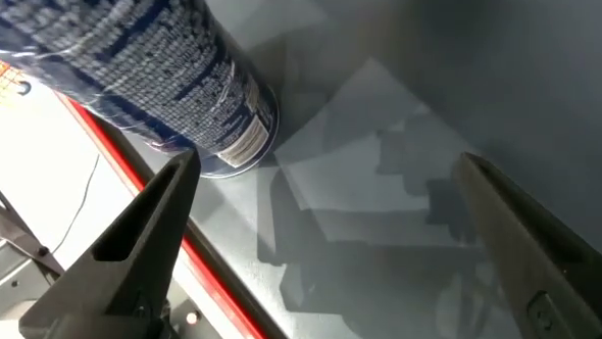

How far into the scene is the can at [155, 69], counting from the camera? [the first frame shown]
Around 9.7 centimetres.

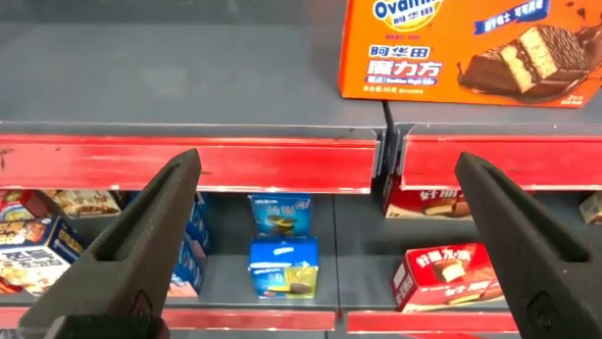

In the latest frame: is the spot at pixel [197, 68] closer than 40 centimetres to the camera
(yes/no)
yes

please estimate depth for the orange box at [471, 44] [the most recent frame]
Around 20.6 centimetres.

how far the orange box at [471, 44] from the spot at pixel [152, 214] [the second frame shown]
Around 20.9 centimetres.

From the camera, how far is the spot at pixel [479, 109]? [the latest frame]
The spot at pixel [479, 109] sits about 23.4 centimetres away.

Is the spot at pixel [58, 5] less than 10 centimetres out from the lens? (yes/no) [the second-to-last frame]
yes

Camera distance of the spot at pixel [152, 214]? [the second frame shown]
9.0 centimetres.

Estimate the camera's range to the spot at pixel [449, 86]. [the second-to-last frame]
About 19.3 centimetres.

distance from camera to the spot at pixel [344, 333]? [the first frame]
Close to 17.6 centimetres.

